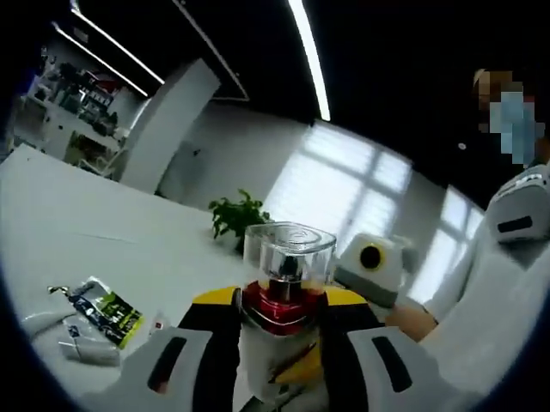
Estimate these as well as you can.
The potted plant at 241,215 is how far from the camera? In m, please. Digits only.

1.00

Measure the spot at pixel 323,93 to the potted plant at 241,215, straight line. In m, please. Digits only.

1.84

how far apart the spot at pixel 366,149 and the spot at pixel 393,166
In m, please. Digits only.

0.49

depth of the spot at pixel 260,166
In m, please. Digits only.

2.85

Please report the distance between the lens and the spot at pixel 323,93. In m, please. Digits only.

1.87

Tell me the distance from the viewpoint to the spot at pixel 366,149. In m, please. Digits only.

2.47

For this image, determine the depth of the spot at pixel 393,166. In m, please. Digits only.

2.30

What's the length of the vector from the spot at pixel 367,189 to the spot at pixel 260,166? In m, please. Digits only.

1.66

